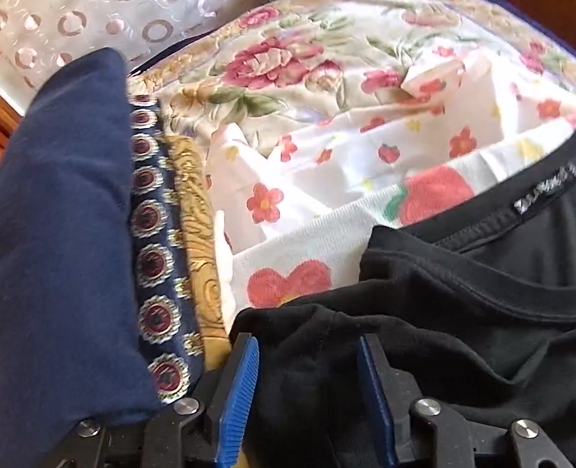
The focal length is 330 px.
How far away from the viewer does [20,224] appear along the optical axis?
7.4 cm

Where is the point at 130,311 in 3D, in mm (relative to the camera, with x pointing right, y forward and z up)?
(-51, 98, -24)

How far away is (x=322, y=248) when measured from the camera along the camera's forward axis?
0.18 metres

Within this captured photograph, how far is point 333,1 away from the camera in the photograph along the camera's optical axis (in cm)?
83.3

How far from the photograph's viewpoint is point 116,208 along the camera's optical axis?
0.353 feet

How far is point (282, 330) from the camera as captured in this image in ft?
0.41

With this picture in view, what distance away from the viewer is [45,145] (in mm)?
86

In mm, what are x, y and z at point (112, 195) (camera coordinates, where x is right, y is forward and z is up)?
(-62, 106, 14)

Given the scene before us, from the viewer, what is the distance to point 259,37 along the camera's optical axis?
808 mm

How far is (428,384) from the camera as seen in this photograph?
0.367 ft

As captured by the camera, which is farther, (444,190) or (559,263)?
(444,190)

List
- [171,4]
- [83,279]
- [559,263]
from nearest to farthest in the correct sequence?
[83,279] < [559,263] < [171,4]

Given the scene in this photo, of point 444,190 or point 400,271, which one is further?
point 444,190

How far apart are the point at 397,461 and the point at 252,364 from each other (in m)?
0.06

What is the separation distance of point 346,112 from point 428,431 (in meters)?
0.56

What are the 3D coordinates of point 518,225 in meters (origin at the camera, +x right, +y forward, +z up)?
(0.118, 0.143, 0.007)

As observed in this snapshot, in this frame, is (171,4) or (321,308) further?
(171,4)

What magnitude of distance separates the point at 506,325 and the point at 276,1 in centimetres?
116.4

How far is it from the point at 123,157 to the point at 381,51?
69.2 centimetres

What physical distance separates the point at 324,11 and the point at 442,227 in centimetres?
90.2

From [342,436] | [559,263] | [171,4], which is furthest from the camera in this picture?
[171,4]

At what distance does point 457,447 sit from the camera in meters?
0.05

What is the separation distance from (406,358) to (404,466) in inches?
2.39
